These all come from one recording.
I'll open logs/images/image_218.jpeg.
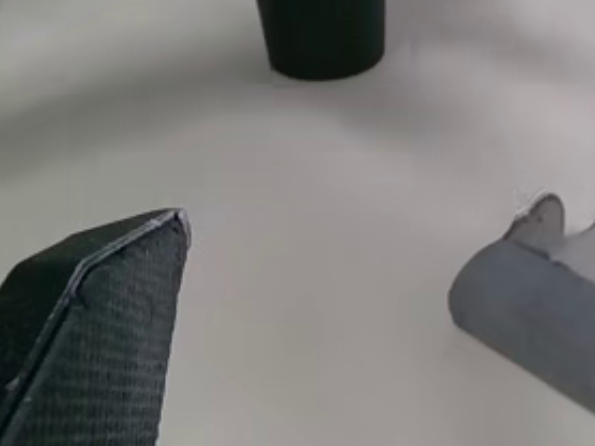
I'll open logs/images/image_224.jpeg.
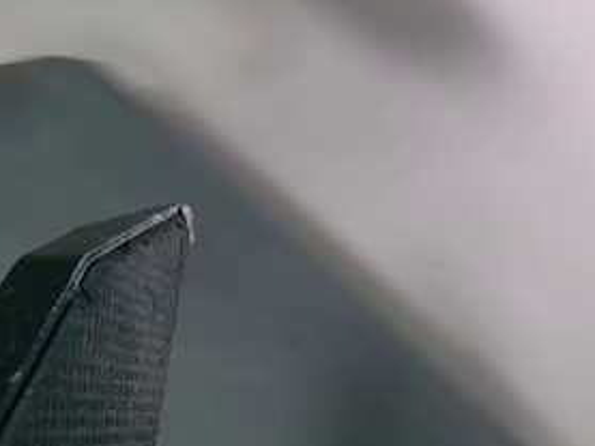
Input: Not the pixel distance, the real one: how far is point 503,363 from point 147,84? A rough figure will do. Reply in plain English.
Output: About 138mm.
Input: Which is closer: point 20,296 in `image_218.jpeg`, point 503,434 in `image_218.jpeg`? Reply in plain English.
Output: Going with point 20,296 in `image_218.jpeg`.
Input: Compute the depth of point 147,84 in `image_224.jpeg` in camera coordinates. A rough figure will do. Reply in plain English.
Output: 264mm.
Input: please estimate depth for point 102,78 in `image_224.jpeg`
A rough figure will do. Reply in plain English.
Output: About 266mm from the camera.
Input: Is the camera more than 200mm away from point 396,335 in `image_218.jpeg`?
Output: yes
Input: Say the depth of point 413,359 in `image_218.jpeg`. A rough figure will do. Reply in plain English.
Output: Roughly 256mm.
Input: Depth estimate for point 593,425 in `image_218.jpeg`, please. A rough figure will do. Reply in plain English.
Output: Depth: 227mm.
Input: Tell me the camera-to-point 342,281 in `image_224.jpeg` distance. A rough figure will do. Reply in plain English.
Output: It's 213mm away.
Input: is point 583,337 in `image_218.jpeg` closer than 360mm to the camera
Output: yes
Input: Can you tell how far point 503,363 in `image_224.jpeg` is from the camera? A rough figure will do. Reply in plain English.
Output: It's 196mm away.
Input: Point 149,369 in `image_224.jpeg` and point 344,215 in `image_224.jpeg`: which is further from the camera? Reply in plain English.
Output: Point 344,215 in `image_224.jpeg`, it's more distant.
